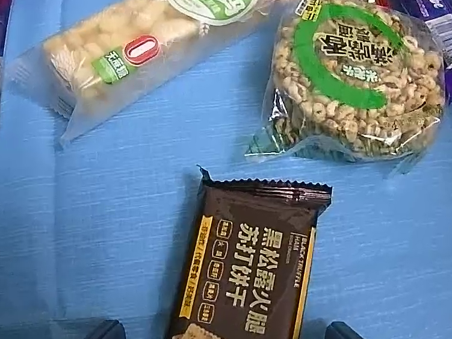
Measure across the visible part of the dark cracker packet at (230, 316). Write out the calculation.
Physical size ~ 4.4 cm
Edges: (174, 304), (300, 332)
Size in the image = sqrt((300 - 174)**2 + (332 - 304)**2) = 129 px
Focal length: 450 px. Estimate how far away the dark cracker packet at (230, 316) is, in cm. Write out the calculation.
Distance from the camera = focal length * physical size / size in the image = 450 * 4.4 / 129 = 15.3 cm
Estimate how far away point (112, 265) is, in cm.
17.4
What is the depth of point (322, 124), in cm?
17.0
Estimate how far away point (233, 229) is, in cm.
16.0
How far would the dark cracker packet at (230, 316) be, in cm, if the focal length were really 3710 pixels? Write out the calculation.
Distance from the camera = focal length * physical size / size in the image = 3710 * 4.4 / 129 = 126.5 cm
